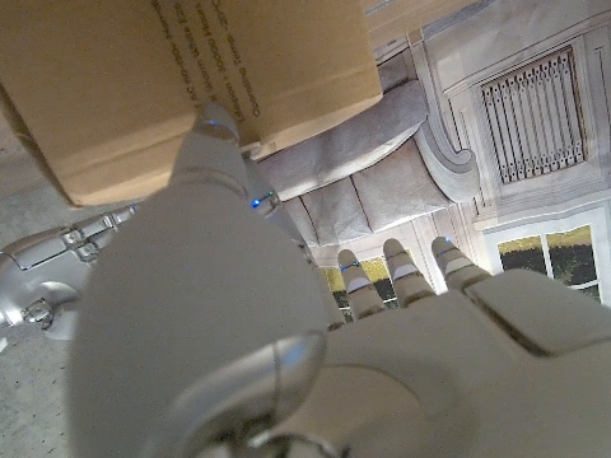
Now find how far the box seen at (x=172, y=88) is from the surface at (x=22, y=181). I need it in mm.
About 643 mm.
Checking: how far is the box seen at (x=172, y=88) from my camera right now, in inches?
About 5 in.
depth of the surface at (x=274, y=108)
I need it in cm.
About 14 cm.
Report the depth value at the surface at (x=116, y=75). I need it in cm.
About 13 cm.
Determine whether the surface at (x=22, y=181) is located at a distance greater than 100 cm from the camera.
Nope.
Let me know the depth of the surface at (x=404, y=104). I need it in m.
About 0.57 m.
